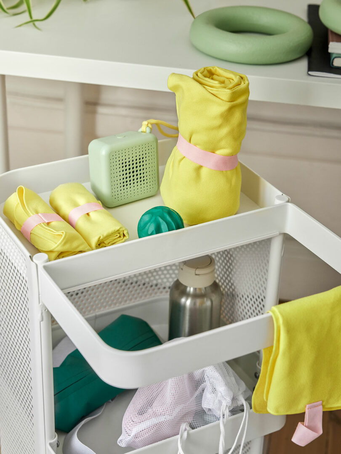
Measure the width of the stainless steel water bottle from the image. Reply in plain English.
I'd put it at 74mm.

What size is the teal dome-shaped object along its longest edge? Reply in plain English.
Around 55mm long.

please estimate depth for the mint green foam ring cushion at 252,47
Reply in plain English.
About 1356mm from the camera.

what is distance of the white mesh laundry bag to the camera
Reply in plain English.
Maybe 1160mm.

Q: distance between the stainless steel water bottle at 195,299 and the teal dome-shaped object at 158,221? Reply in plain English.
roughly 207mm

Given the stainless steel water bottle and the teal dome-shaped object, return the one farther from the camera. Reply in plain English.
That's the stainless steel water bottle.

